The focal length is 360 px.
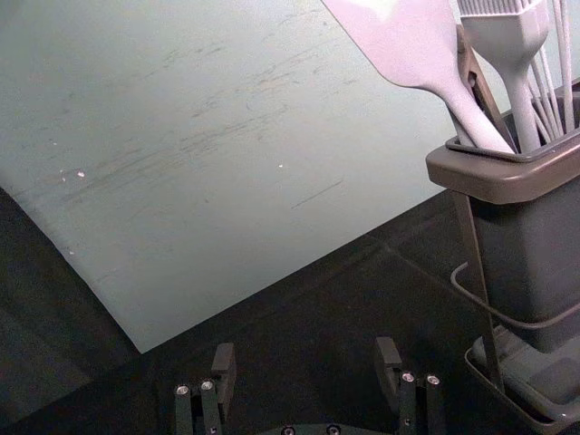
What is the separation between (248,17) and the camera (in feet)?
1.969

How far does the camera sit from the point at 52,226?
1.950 feet

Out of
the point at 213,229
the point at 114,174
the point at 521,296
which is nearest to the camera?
the point at 521,296

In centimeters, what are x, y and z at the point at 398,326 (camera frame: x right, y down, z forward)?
(9.5, 10.2, 31.7)

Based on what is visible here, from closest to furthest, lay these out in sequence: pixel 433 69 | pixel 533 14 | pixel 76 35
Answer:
pixel 533 14 → pixel 433 69 → pixel 76 35

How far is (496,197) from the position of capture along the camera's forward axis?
0.468ft

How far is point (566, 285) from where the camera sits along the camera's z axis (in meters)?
0.172

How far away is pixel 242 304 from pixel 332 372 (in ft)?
0.568

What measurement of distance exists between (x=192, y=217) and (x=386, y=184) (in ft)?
1.368

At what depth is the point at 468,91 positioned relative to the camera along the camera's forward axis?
0.533ft

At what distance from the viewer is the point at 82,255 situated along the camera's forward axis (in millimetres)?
623

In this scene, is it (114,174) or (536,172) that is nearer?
(536,172)

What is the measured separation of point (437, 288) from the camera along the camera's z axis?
33.9cm

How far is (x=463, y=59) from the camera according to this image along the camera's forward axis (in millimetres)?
159

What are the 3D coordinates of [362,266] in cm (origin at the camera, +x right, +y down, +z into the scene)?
(8.2, 6.3, 41.0)

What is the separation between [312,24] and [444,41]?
1.818 feet

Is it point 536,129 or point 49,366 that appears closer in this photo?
point 536,129

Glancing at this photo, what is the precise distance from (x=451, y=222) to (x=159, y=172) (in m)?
0.475

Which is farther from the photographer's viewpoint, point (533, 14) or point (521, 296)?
point (521, 296)

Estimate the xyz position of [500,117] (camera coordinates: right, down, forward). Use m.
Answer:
(0.100, -0.045, 0.169)

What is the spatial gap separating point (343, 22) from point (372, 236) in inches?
13.29

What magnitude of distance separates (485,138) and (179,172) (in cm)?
55.8

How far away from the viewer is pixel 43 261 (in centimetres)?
56.0
